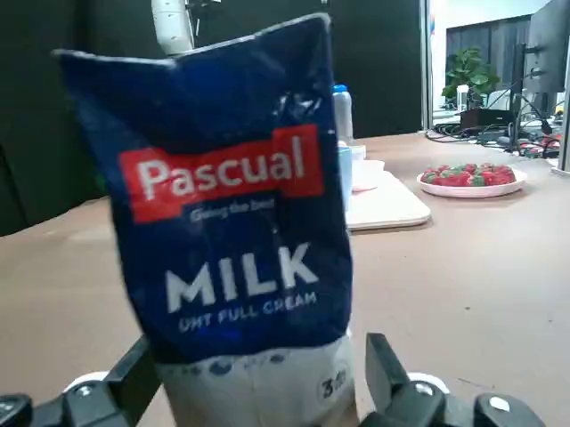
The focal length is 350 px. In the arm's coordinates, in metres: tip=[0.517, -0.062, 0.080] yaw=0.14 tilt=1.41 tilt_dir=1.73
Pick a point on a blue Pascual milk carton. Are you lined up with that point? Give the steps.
Blue Pascual milk carton: pixel (236, 222)
Spot straight below the gripper: below the picture
Offset right in the picture ≈ 0.002 m
Offset up in the picture ≈ -0.041 m (measured parallel to the ground, though from here the point appears above the landing spot)
Picture right, in the arm's axes = (cos(yaw), sin(yaw)) = (cos(0.14), sin(0.14)) = (0.990, 0.140)
Picture up, in the arm's axes = (-sin(yaw), cos(yaw)) = (-0.140, 0.990)
Move = offset right × picture right + offset up × picture up = 0.002 × (0.990, 0.140) + (-0.041) × (-0.140, 0.990) = (0.008, -0.040) m
Target = tip + move = (0.517, -0.062) + (0.008, -0.040) = (0.525, -0.102) m
Length of the move = √(0.008² + (-0.040)²) = 0.041 m
Lined up (within 0.02 m)? 0.041 ≥ 0.02, so no
